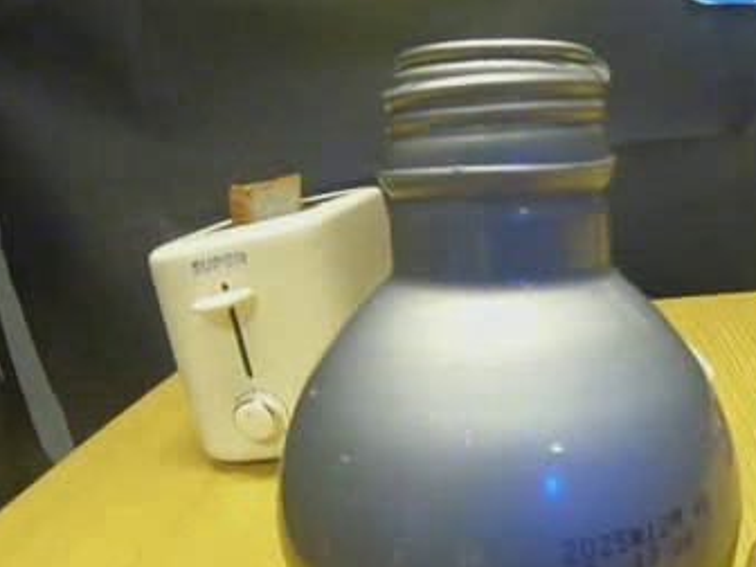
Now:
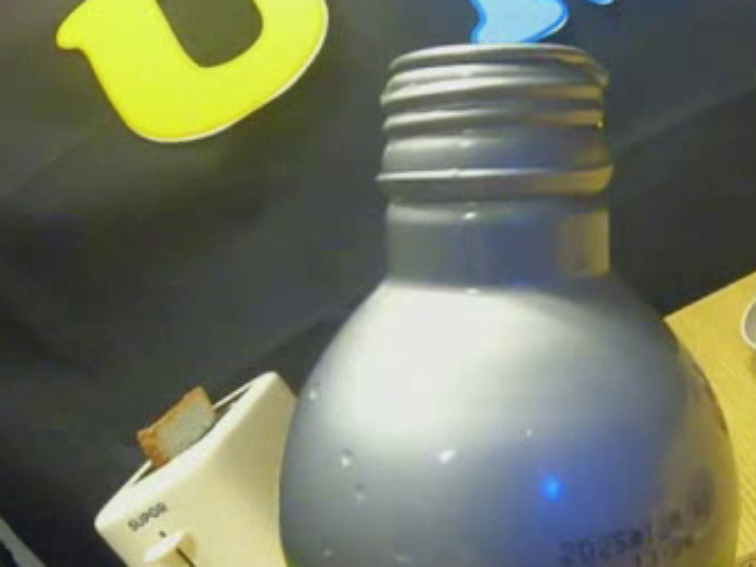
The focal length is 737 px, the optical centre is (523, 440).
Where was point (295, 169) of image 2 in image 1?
[464, 23]
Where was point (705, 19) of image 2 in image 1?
out of view
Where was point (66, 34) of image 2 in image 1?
out of view
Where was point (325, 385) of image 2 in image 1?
moved
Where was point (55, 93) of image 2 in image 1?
out of view
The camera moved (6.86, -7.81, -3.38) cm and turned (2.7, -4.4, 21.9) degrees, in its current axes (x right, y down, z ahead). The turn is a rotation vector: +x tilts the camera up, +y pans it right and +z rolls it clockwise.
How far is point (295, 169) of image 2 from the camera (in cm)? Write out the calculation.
In image 1: (464, 23)
Lens distortion: too large to triangulate
Estimated depth ≈ 70.5 cm
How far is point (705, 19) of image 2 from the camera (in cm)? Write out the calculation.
In image 1: out of view, so can't triangulate
Estimated depth ≈ 65.8 cm
